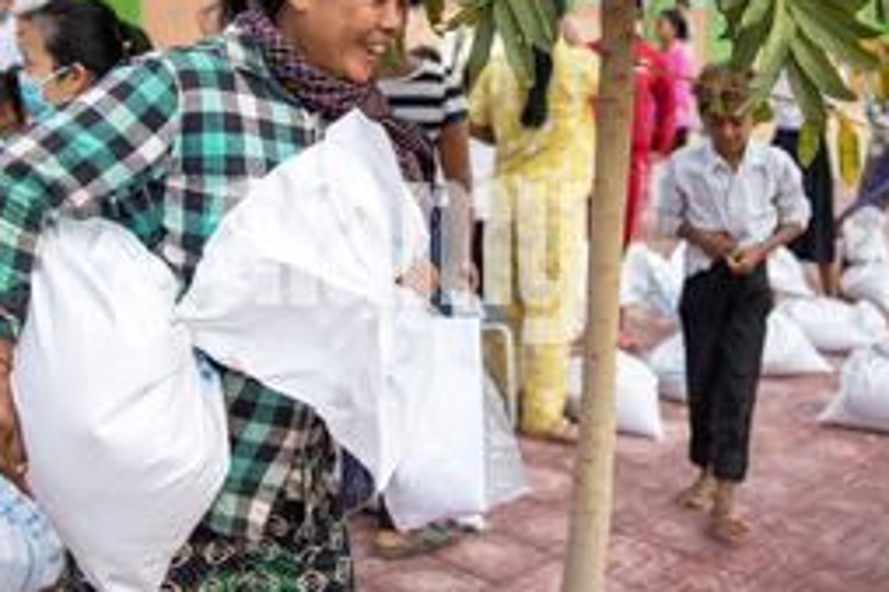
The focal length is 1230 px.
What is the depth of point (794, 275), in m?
7.484
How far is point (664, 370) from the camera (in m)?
6.113
